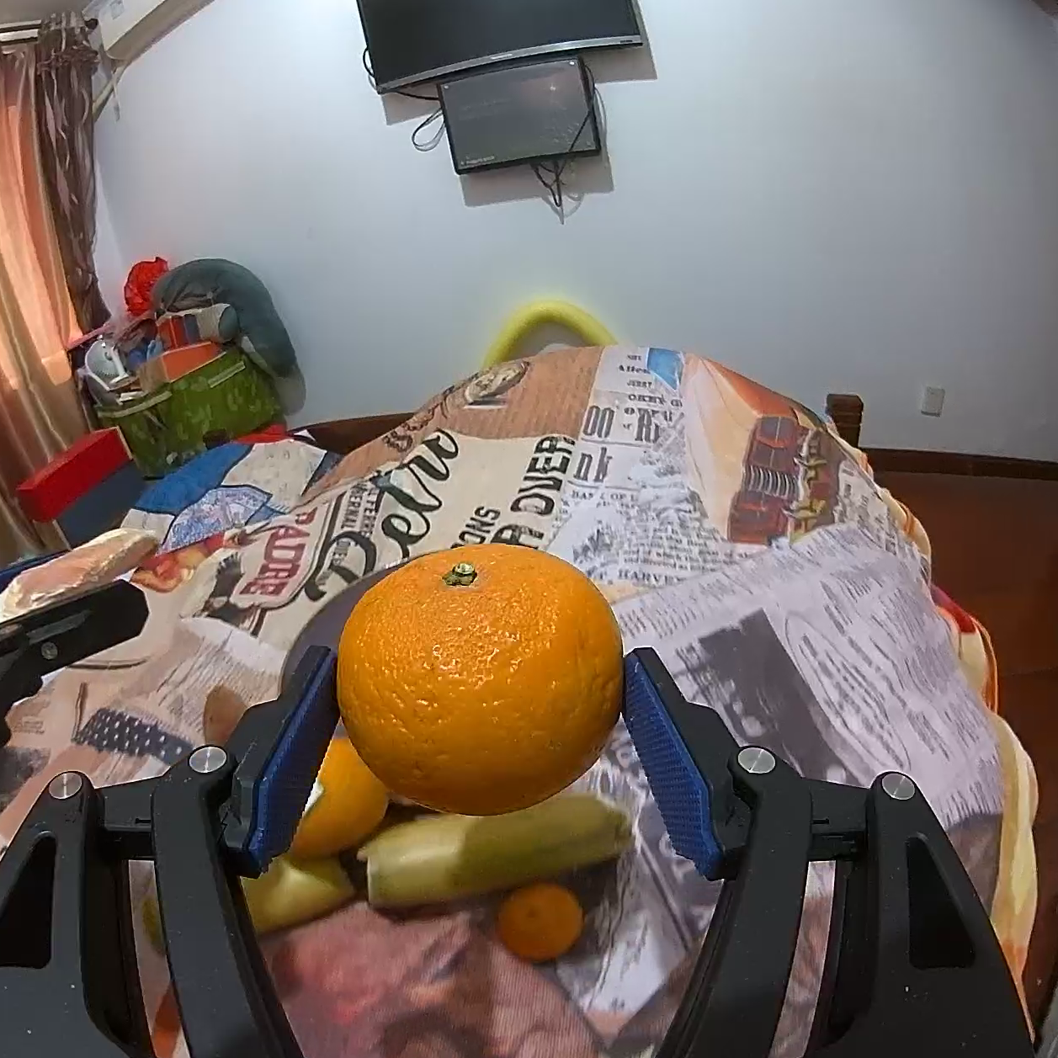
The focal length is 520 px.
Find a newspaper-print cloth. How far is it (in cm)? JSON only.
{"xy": [742, 543], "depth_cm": 37.1}
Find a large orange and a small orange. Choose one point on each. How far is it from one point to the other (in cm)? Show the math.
Large orange: at (481, 661), depth ≈ 9.3 cm
Small orange: at (541, 919), depth ≈ 15.8 cm
Offset in the image plane ≈ 12.8 cm
Depth offset = 15.8 - 9.3 = 6.5 cm
Total distance = √(offset in the image plane² + depth offset²) = √(12.8² + 6.5²) = 14.4 cm
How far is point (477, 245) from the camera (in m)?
1.332
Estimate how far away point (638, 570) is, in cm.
35.9
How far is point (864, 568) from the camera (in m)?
0.314
